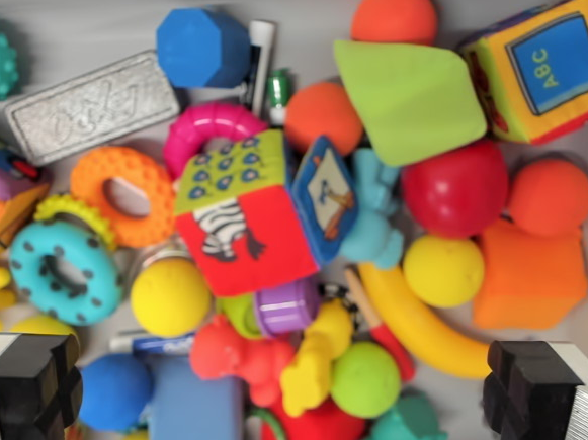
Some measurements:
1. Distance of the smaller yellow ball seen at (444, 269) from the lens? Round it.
The smaller yellow ball seen at (444, 269) sits about 41 centimeters away.
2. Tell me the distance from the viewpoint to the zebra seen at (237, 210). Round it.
It's roughly 31 centimeters from the lens.
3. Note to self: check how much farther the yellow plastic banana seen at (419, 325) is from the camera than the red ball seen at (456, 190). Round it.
My estimate is 6 centimeters.
